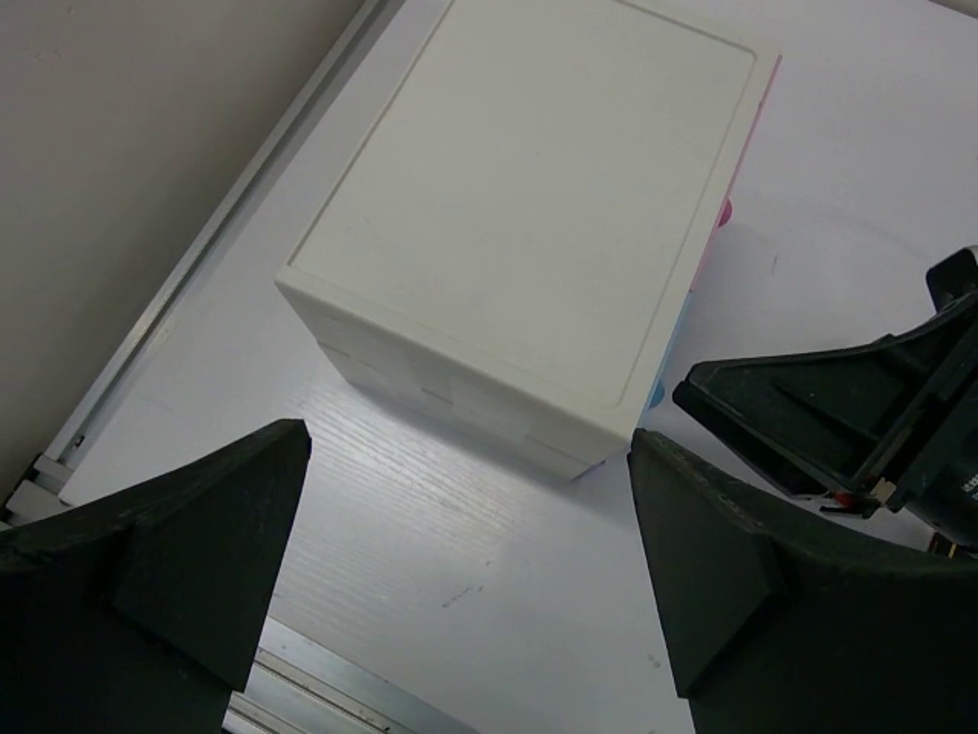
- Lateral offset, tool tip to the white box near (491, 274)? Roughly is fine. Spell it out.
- right by six millimetres
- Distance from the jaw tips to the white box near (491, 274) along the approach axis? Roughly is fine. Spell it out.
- one hundred twenty millimetres
